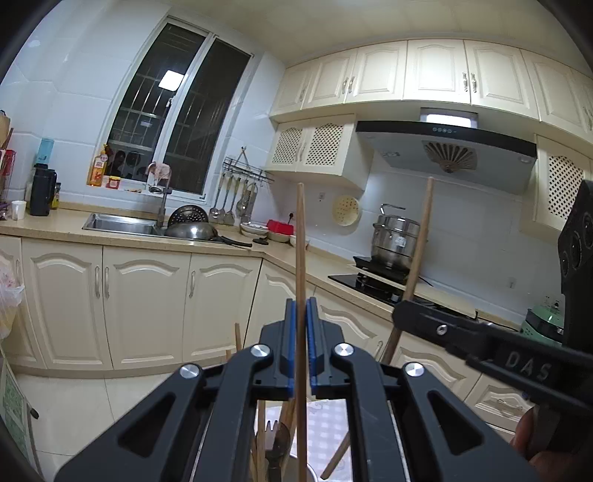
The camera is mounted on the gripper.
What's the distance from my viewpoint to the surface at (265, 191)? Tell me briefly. Looks like 1863 mm.
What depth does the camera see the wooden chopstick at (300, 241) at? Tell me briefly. Around 143 mm.
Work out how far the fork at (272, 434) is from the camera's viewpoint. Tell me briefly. It's about 147 mm away.
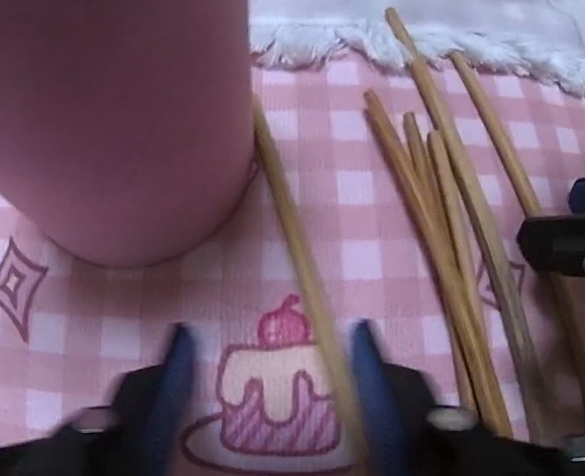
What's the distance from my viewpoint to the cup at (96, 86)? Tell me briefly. Looks like 59 mm.
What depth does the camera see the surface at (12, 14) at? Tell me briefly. Around 40 mm.
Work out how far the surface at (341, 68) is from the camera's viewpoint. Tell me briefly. It's about 162 mm away.
